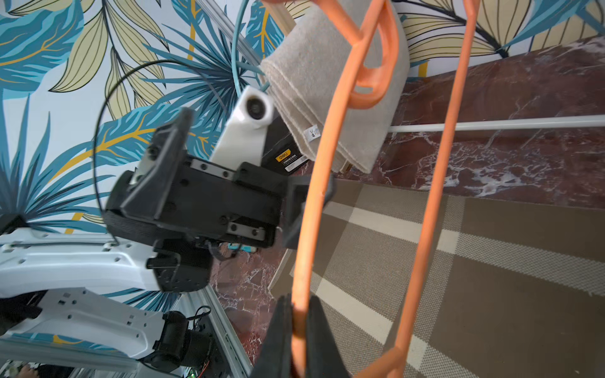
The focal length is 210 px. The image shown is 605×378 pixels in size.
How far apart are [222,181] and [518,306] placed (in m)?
0.33

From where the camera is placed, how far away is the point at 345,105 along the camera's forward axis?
94 mm

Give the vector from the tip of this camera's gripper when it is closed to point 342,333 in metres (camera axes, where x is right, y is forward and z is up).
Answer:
(0.071, 0.237, -0.164)

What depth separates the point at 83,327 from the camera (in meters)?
0.33

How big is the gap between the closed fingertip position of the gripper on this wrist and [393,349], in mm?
67

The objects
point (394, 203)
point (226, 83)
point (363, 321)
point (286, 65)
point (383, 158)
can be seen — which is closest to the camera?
point (286, 65)

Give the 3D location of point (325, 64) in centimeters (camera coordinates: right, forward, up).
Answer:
(4.3, 32.9, 17.5)

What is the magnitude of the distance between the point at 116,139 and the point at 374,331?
0.77m

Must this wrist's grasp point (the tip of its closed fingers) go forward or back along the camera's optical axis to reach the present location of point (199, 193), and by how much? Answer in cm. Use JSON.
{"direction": "forward", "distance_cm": 8.2}

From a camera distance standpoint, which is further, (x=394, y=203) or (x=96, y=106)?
(x=96, y=106)

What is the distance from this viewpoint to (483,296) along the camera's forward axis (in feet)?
0.82

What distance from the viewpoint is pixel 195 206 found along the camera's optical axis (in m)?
0.17

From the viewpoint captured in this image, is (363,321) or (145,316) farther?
(145,316)

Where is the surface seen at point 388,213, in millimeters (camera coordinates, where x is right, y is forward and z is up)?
(166, 385, -47)

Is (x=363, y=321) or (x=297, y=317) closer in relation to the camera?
(x=297, y=317)

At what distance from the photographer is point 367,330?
0.31 m

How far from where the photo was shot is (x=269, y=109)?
8.70 inches

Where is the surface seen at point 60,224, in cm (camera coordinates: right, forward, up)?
(-62.9, 56.2, -9.7)

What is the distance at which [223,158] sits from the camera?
21.7 cm

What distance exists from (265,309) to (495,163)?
0.49 meters

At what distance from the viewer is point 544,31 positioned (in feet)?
1.18

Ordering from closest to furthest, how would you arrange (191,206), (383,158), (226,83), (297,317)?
(297,317) → (191,206) → (383,158) → (226,83)

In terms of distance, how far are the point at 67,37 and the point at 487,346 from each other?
97.5cm

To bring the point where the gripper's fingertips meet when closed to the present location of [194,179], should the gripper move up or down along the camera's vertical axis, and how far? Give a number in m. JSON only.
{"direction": "up", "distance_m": 0.056}

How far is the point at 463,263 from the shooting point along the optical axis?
0.28 m

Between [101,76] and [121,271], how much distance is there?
1.911ft

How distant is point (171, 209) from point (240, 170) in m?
0.06
